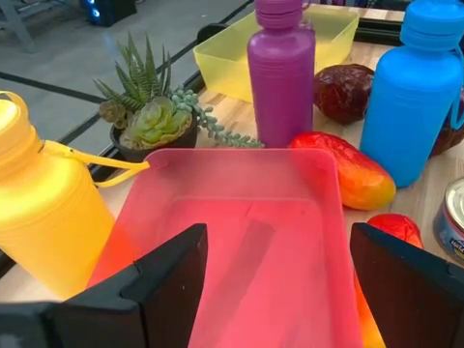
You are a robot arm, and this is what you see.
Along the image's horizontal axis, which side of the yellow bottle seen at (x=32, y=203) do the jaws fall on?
right

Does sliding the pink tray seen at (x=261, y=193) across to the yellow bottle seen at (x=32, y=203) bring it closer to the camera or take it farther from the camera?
closer

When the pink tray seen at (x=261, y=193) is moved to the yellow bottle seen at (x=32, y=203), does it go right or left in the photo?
left

